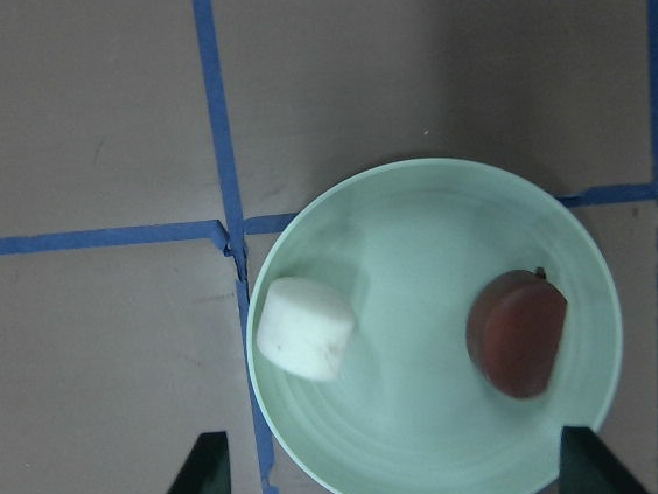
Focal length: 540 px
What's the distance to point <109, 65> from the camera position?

29.5 cm

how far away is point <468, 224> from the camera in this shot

29.1 cm

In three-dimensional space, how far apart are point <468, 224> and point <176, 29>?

18.7 cm

